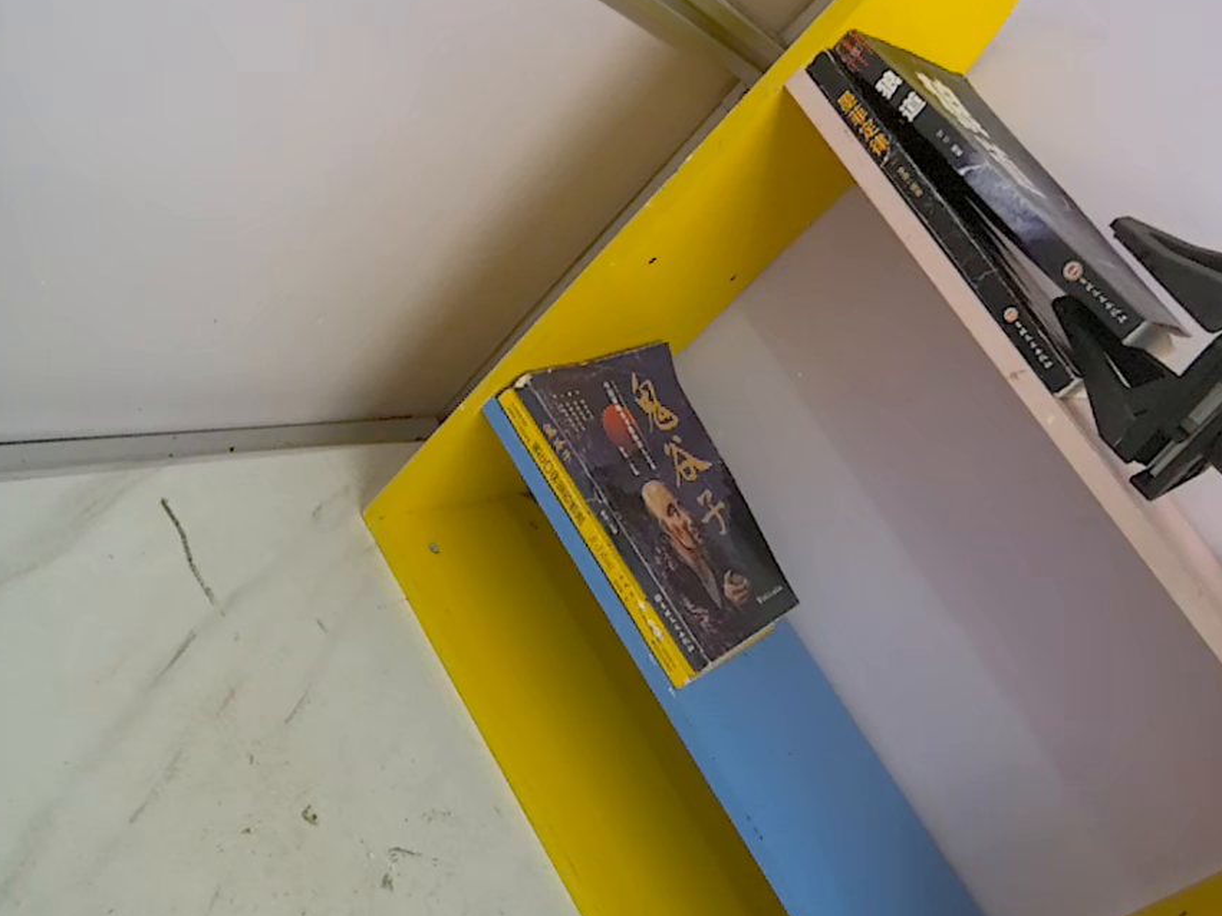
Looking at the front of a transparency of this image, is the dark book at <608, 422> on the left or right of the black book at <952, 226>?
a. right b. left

b

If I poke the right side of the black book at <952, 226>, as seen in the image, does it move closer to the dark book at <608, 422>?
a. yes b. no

a

